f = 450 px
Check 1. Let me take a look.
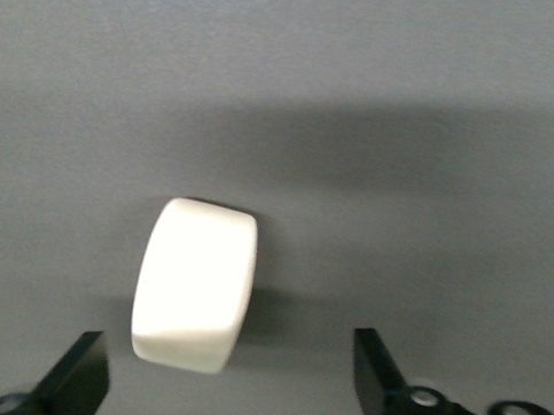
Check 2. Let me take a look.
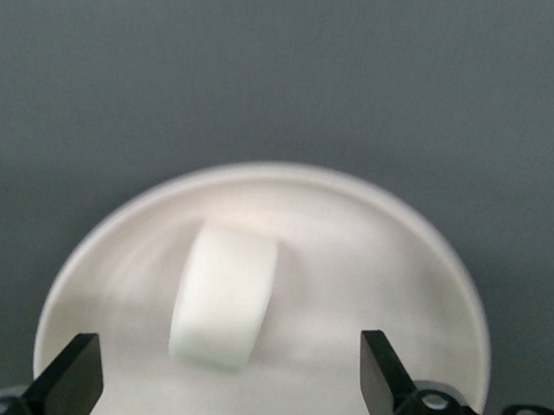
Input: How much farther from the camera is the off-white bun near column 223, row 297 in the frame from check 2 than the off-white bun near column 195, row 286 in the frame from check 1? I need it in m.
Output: 0.04 metres
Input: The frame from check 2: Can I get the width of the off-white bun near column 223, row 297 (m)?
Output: 0.04 metres
